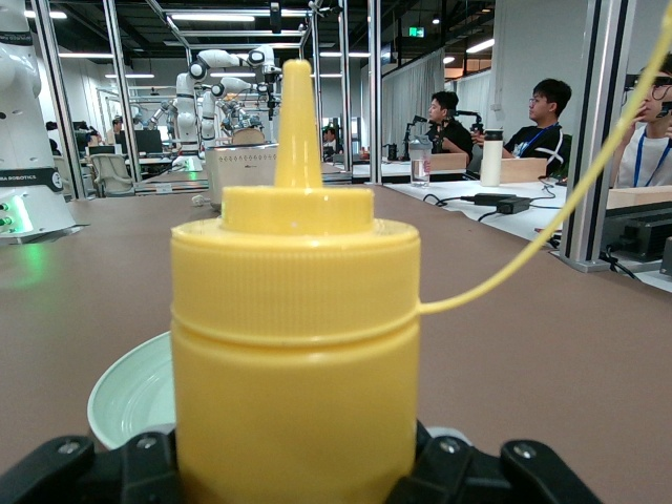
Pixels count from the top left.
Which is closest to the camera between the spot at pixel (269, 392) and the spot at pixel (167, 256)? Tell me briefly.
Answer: The spot at pixel (269, 392), I think.
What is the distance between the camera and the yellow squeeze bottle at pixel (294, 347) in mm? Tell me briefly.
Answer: Estimated at 80 millimeters.
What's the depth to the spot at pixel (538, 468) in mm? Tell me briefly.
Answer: Roughly 98 millimeters from the viewpoint.
